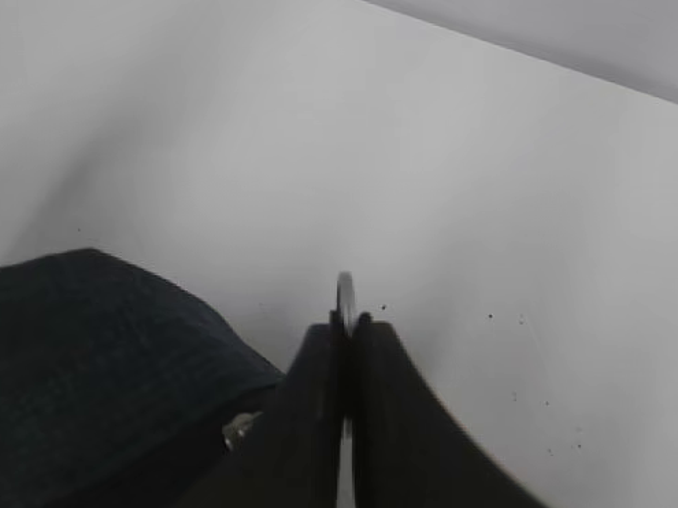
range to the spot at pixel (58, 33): 0.41 m
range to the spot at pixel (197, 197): 0.35 m
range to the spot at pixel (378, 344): 0.11 m
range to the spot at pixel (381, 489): 0.07 m
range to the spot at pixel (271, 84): 0.39 m
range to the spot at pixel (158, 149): 0.37 m
